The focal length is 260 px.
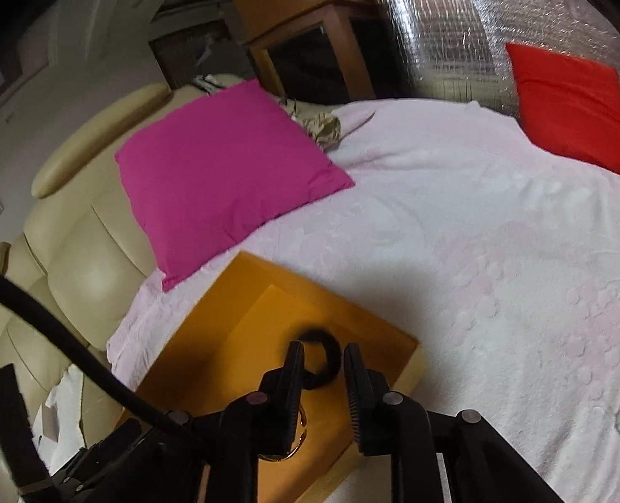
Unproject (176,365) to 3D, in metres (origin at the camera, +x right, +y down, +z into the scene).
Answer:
(-0.142, 0.115, 0.227)

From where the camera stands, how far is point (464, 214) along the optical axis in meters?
0.288

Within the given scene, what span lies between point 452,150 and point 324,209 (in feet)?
0.873

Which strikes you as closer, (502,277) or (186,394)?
(502,277)

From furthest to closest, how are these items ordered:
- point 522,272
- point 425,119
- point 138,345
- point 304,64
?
point 304,64 → point 425,119 → point 138,345 → point 522,272

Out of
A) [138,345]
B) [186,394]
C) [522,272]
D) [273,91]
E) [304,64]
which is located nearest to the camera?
[522,272]

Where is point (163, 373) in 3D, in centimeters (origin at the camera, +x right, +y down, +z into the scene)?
(-15.5, 12.2, 21.7)

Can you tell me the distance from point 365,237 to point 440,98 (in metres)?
0.766

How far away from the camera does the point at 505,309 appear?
0.580 feet

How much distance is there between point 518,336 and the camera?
0.154 meters

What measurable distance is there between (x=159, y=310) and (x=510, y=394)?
49.0cm

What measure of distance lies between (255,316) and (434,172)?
1.197 ft

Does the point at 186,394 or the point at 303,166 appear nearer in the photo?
the point at 186,394

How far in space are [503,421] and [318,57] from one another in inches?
38.60

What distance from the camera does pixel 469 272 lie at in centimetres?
22.2

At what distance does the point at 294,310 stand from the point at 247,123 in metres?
0.373

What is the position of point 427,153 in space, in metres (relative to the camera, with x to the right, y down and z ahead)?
(0.214, -0.187, 0.422)

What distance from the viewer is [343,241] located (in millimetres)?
327

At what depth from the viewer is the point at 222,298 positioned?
25.5 centimetres

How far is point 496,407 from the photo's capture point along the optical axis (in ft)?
0.408

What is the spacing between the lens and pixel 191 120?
1.398 feet

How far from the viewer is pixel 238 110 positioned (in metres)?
0.449
